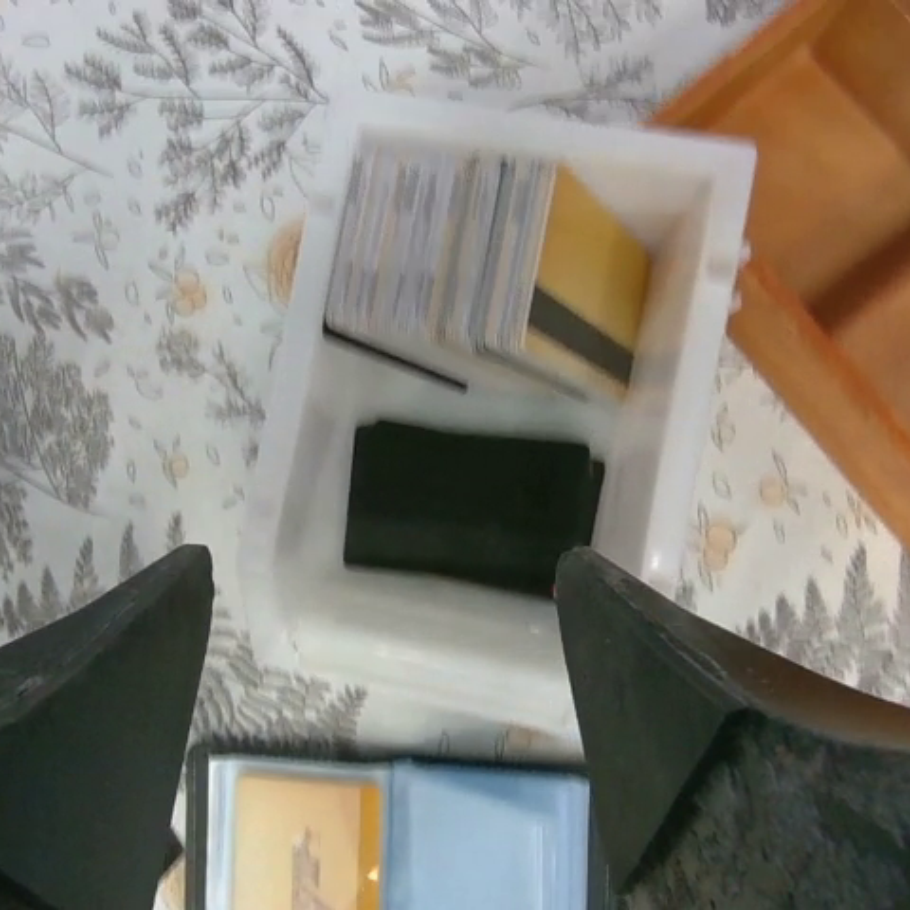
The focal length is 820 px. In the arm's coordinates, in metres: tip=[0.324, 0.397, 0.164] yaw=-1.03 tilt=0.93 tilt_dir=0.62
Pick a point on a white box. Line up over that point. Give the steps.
White box: at (448, 643)
Spot straight below the gripper: (432, 535)
Offset right in the image ~ 0.007 m
Offset up in the image ~ -0.033 m
Image right, in the arm's axes = (cos(yaw), sin(yaw)) = (cos(-1.03), sin(-1.03)) = (0.515, -0.857)
Image up, in the arm's axes = (-sin(yaw), cos(yaw)) = (0.857, 0.515)
Move = offset right * image right + offset up * image up = 0.007 * (0.515, -0.857) + (-0.033) * (0.857, 0.515) = (-0.025, -0.023) m
New position = tip + move = (0.324, 0.397) + (-0.025, -0.023) = (0.299, 0.374) m
Length of the move = sqrt((-0.025)**2 + (-0.023)**2) = 0.034 m
Lined up to begin with (within 0.02 m)? 0.034 >= 0.02, so no
